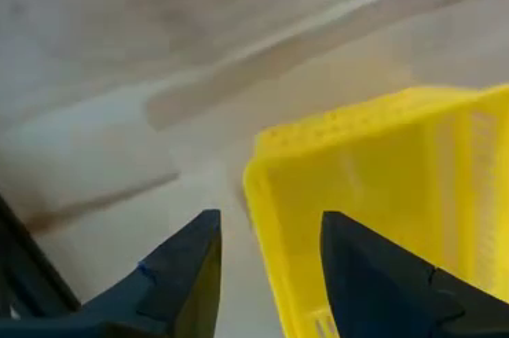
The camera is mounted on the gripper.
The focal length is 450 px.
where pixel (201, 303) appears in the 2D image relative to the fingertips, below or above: below
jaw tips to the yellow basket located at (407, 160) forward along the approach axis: 13 cm
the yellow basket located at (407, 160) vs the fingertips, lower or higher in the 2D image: higher
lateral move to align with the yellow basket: right by 8 cm
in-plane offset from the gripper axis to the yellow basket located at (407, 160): right by 8 cm, then down by 3 cm
